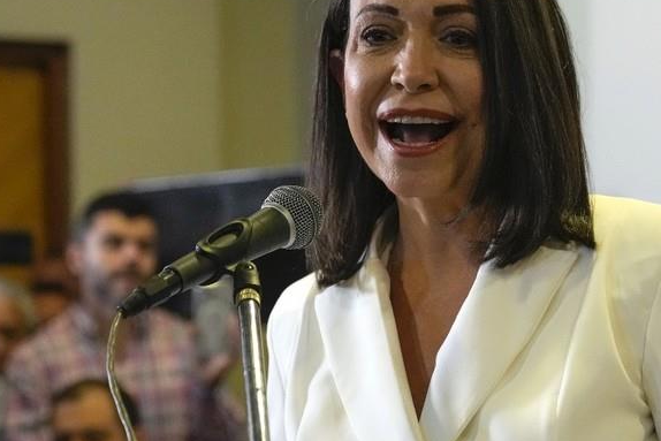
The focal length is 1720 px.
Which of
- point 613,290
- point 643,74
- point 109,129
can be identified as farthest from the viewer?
point 109,129

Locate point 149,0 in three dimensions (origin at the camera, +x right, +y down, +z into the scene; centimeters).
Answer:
(-71, -86, 679)

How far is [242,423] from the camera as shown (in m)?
4.69

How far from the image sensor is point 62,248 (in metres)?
6.76

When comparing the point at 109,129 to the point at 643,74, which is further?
the point at 109,129

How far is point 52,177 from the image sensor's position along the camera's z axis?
267 inches

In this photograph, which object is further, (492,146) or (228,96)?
(228,96)

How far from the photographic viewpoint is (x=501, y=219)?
5.37ft

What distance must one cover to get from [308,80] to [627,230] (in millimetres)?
5406

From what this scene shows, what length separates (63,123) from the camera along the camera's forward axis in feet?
22.0

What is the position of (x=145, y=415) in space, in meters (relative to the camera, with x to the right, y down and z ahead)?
(-0.49, 0.51, 4.52)

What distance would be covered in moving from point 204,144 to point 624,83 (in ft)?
8.46

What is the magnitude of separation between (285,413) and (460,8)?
0.44 m

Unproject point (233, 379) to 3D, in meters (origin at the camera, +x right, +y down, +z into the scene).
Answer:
(-0.27, 0.44, 4.81)

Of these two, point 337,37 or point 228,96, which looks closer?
point 337,37

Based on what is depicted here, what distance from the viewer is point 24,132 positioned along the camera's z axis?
676 centimetres

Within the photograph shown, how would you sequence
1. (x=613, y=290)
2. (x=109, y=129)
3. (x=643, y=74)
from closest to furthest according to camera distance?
(x=613, y=290), (x=643, y=74), (x=109, y=129)

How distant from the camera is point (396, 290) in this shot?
5.78 feet

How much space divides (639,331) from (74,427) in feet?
8.35

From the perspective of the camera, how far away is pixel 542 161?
1.59 meters

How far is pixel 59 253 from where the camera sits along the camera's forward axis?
6.61 metres

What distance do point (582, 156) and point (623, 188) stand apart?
119 inches

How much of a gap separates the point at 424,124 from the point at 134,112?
17.2 feet
